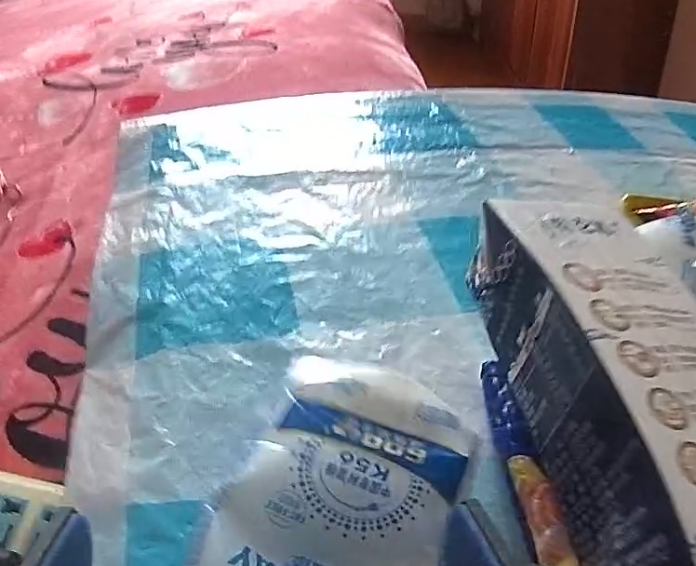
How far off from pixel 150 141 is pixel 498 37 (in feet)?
6.46

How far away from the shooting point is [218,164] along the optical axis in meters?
0.27

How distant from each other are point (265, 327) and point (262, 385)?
0.03 m

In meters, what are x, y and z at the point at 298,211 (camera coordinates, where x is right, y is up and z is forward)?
(-0.021, 0.030, 0.239)

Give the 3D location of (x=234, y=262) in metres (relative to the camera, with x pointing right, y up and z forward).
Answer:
(-0.043, 0.008, 0.214)

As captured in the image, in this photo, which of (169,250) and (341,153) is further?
(341,153)

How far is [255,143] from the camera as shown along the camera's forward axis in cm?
28.5

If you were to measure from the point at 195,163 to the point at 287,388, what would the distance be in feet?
0.48

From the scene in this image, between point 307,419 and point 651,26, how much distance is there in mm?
1622

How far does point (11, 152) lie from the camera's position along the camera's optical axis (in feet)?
1.65

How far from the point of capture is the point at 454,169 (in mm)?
269

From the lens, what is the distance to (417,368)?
0.18 meters

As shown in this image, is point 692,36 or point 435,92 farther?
point 692,36

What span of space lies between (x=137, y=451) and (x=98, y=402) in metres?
0.03

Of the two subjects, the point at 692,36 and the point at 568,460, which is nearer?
the point at 568,460

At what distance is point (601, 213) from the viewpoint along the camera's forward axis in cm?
16.4

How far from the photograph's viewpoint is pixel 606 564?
0.10 metres

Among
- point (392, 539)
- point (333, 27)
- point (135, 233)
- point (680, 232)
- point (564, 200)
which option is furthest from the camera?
point (333, 27)

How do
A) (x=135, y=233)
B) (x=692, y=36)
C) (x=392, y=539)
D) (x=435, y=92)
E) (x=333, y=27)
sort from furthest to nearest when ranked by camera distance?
1. (x=692, y=36)
2. (x=333, y=27)
3. (x=435, y=92)
4. (x=135, y=233)
5. (x=392, y=539)

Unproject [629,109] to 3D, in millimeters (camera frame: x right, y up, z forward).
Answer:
(197, 125, 351)

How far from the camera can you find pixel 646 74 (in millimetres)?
1386

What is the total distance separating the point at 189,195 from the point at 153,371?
0.10 metres

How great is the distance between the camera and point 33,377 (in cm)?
29.1
